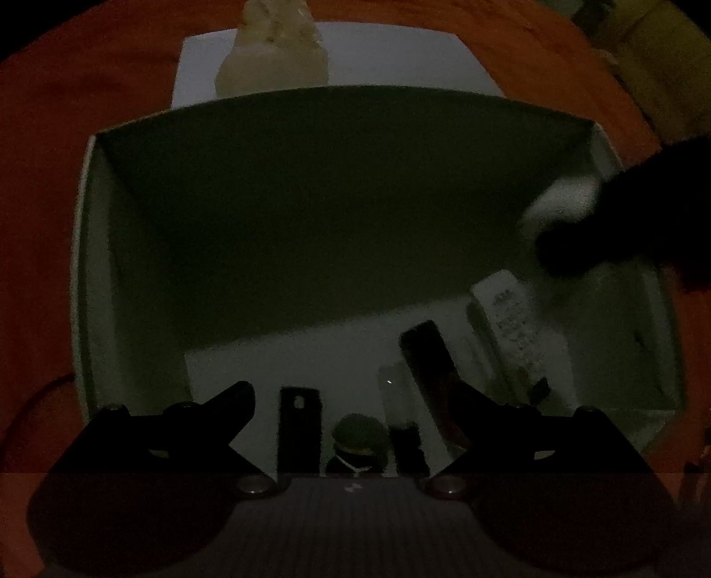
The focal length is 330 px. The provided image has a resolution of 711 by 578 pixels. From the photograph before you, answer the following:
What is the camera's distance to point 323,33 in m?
0.277

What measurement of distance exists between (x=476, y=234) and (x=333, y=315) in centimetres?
14.7

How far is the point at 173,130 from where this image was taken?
0.129 m

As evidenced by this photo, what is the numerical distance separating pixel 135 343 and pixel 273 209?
0.140m

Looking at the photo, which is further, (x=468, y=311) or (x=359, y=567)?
(x=468, y=311)

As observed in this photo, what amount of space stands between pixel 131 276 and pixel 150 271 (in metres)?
0.032

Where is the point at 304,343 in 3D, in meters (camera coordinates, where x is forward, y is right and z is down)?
(0.232, -0.039, 0.023)

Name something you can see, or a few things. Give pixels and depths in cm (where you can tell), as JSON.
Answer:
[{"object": "pale beige carton", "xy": [271, 54]}, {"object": "white sheet", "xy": [400, 58], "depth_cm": 28.4}, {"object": "white printed packet", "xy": [516, 325], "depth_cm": 26.1}, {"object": "dark flat bar", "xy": [429, 365], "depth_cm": 24.3}]

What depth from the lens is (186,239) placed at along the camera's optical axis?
0.755ft

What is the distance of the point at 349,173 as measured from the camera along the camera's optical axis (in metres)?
0.217

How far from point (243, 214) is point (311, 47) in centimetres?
13.9

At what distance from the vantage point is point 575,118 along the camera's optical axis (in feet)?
0.598

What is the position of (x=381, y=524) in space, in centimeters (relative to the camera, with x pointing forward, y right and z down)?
(4.8, 0.4, 3.7)

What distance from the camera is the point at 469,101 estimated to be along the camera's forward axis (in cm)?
16.4

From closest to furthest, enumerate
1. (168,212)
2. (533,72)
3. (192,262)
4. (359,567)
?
(359,567) → (168,212) → (192,262) → (533,72)

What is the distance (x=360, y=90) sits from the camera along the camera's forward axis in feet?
0.472

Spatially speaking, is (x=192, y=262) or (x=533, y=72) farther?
(x=533, y=72)

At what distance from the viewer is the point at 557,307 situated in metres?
0.266
